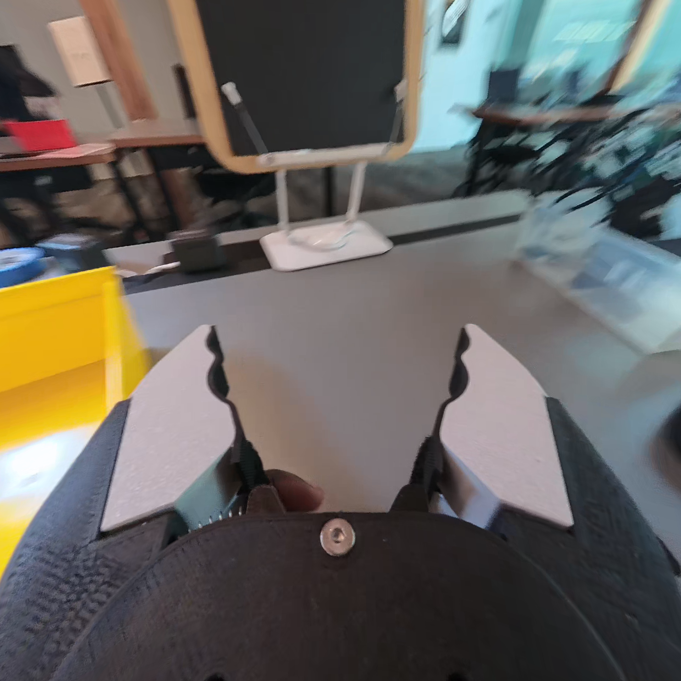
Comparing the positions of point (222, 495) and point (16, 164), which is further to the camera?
point (16, 164)

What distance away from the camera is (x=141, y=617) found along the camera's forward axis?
0.135 ft

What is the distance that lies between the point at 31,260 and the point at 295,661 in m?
0.685

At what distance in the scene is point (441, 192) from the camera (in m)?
3.058

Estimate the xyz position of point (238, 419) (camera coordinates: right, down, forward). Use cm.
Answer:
(-2.7, 2.1, 7.7)

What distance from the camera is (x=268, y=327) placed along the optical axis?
1.259 ft

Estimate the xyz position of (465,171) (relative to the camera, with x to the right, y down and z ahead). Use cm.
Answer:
(159.8, -217.0, 366.1)

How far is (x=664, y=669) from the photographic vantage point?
3.9 centimetres

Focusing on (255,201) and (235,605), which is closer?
(235,605)

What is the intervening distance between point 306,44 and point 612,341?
55.1 cm

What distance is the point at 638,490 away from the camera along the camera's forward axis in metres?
0.231

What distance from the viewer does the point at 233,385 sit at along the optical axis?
1.029ft

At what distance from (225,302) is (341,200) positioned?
9.337ft

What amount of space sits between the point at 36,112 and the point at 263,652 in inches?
95.41

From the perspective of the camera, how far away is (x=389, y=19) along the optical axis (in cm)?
40.2

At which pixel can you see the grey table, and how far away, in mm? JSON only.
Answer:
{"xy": [368, 294], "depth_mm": 439}

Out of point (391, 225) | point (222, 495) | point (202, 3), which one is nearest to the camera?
point (222, 495)

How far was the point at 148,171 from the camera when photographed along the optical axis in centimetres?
341.7
